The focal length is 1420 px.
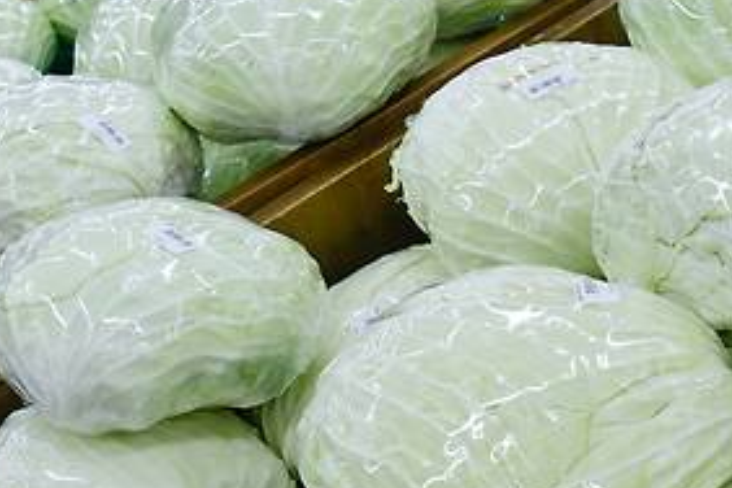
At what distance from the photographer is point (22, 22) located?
7.43 ft

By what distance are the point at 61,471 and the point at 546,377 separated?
47cm

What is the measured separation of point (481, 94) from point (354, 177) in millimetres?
261

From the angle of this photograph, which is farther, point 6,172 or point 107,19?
point 107,19

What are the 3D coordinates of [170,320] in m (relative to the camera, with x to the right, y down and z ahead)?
(-0.17, 0.07, 1.24)

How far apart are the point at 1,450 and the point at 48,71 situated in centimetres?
117

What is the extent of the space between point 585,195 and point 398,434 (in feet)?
1.16

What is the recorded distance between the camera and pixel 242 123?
5.18ft

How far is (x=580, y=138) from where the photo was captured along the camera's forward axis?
4.30 feet

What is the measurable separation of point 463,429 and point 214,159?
2.65 feet

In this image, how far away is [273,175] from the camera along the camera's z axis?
5.25ft

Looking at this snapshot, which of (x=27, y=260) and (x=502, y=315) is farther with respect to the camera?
(x=27, y=260)

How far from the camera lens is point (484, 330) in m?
1.08

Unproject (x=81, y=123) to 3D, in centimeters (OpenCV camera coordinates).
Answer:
(-32, -13, 155)

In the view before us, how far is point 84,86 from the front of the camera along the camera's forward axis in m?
1.62

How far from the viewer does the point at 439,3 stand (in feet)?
5.67

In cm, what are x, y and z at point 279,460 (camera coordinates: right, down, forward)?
(-8, 21, 137)

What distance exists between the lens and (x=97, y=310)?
125cm

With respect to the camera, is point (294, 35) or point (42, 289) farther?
point (294, 35)

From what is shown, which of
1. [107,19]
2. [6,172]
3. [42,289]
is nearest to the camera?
[42,289]

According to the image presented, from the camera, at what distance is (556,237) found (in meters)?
1.31

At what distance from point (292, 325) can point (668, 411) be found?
15.7 inches

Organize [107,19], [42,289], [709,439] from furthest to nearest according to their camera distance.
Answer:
[107,19] > [42,289] > [709,439]
